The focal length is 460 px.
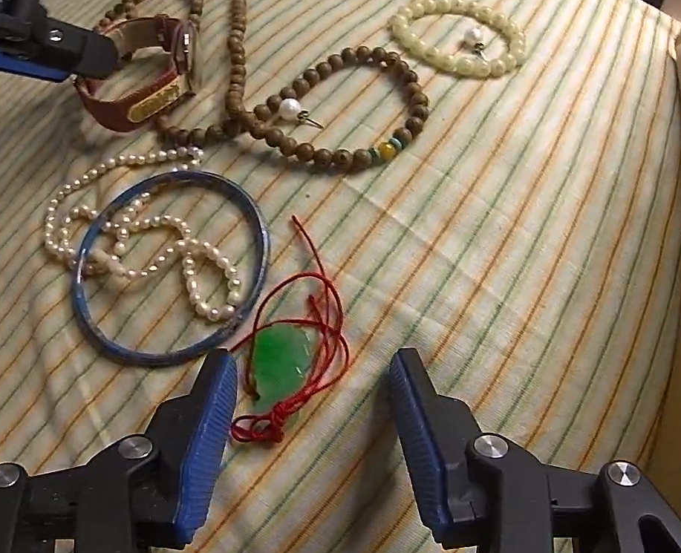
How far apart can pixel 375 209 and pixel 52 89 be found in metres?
0.174

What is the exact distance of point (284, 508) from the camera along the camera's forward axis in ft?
0.364

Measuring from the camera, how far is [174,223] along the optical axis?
0.480ft

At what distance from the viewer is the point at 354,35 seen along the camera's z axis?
0.183 m

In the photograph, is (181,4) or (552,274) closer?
(552,274)

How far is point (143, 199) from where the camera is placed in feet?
0.500

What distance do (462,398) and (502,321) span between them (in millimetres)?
26

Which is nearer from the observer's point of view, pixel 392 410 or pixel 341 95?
pixel 392 410

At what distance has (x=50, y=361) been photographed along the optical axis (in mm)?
130

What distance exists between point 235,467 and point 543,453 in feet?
0.280

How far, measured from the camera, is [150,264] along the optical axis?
14.2 centimetres

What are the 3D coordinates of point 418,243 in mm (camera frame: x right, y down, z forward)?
(24, -10, 140)

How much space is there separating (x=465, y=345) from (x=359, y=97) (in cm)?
10.0

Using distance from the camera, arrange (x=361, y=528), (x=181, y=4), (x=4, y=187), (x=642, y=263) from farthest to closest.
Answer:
(x=181, y=4) → (x=4, y=187) → (x=642, y=263) → (x=361, y=528)

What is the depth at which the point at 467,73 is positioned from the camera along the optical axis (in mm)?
169

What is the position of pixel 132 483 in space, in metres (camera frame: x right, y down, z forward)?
(-0.035, 0.036, 0.067)

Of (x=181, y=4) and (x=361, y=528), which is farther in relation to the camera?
(x=181, y=4)

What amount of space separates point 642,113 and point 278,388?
0.607ft

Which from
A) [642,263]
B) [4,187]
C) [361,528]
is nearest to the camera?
[361,528]

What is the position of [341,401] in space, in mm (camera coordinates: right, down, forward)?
(1, 34, 123)

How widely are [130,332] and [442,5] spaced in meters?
0.195

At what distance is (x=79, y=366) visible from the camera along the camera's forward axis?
12.9cm

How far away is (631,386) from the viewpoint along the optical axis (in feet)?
0.386
